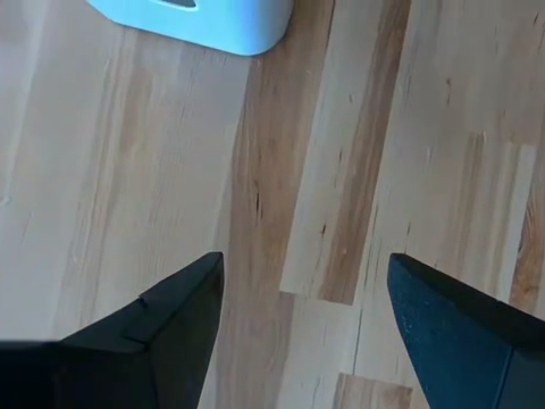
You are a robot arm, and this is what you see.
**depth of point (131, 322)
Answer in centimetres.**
6.5 cm

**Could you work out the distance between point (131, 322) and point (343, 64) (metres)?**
0.201 m

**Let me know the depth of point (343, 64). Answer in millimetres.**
222 mm

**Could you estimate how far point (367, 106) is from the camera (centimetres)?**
22.0 cm

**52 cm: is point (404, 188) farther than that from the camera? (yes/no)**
No

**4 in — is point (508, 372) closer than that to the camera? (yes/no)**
Yes

